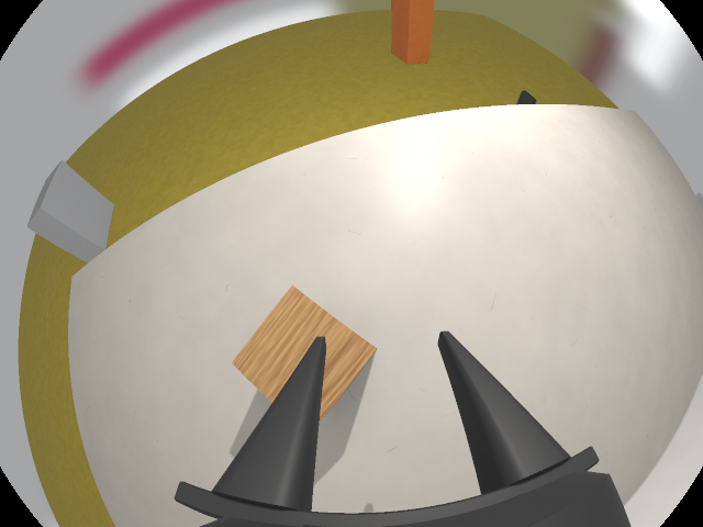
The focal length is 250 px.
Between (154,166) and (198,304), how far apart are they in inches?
83.72

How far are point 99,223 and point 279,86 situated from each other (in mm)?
1822

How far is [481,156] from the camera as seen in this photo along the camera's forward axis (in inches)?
9.08

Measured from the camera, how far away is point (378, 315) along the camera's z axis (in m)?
0.180

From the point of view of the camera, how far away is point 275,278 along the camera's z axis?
0.648ft

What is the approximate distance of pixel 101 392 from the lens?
162 mm

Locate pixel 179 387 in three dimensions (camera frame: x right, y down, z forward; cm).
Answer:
(-15.1, 10.8, 16.7)

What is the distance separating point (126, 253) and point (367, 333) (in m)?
0.300

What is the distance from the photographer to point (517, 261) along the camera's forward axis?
7.30 inches

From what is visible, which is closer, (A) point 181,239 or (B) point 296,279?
(B) point 296,279

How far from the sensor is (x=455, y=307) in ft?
0.582

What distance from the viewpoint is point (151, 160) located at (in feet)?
5.067

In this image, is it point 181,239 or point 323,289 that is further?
point 181,239

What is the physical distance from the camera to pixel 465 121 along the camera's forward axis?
0.833 ft

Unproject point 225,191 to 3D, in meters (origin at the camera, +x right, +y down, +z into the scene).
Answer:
(-0.134, -0.076, 0.239)

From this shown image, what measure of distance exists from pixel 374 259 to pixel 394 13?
244.8 cm

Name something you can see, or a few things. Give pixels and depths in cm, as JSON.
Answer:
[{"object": "block", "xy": [292, 342], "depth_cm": 12.3}]
